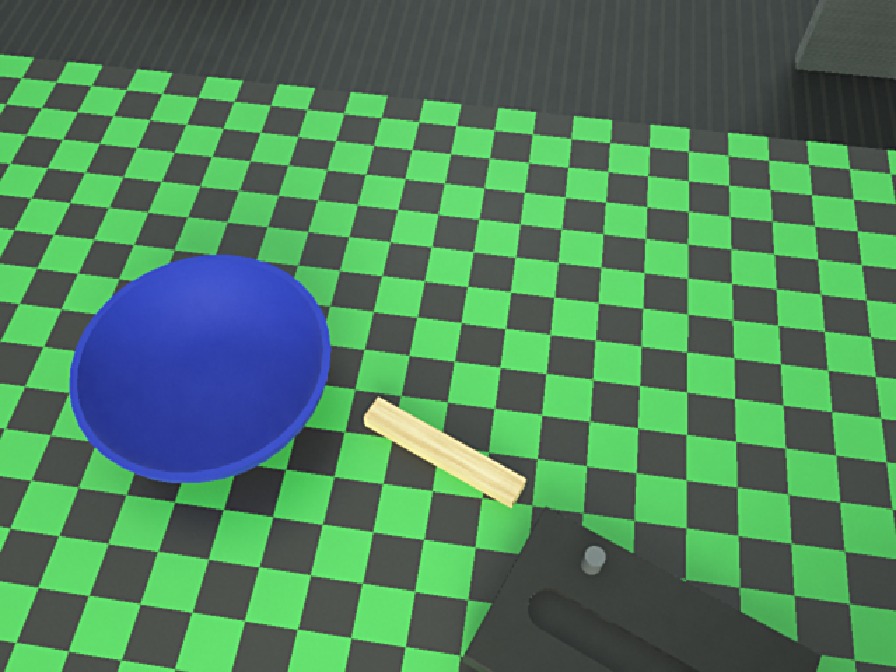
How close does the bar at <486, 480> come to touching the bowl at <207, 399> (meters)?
0.021
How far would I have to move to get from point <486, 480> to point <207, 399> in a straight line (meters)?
0.122
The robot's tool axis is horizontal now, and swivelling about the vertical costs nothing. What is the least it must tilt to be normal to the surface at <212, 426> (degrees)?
90
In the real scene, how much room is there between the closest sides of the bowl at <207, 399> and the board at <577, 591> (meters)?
0.094
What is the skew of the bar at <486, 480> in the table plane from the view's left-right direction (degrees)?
31
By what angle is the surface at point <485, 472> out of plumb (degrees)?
90
